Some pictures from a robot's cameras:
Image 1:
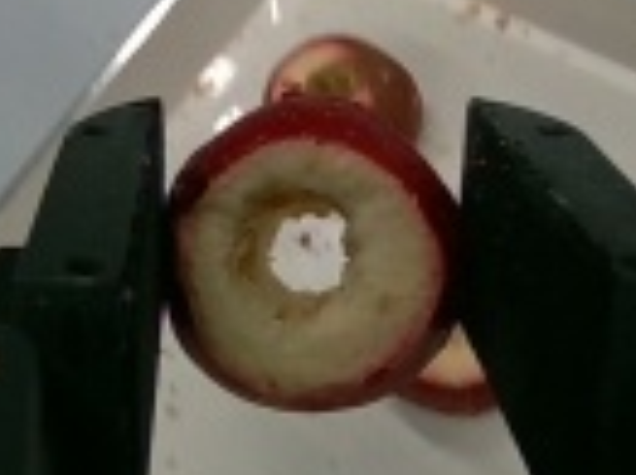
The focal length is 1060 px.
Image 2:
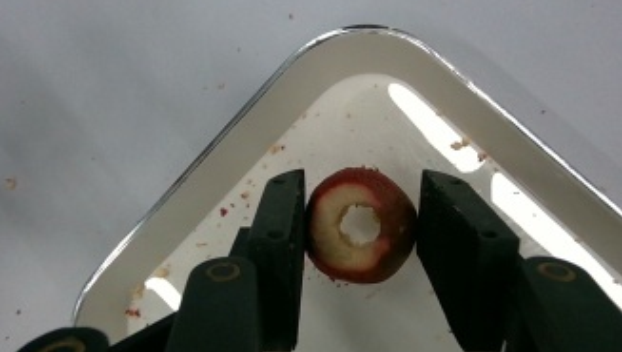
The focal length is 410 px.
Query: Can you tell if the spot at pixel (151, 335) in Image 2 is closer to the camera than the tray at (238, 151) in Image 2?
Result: Yes
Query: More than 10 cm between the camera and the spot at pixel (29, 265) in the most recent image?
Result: Yes
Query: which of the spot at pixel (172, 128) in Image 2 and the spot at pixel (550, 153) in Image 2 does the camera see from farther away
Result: The spot at pixel (172, 128) in Image 2
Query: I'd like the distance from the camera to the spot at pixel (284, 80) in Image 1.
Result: Approx. 19.8 cm
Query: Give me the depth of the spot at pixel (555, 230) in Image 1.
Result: Approx. 8.0 cm
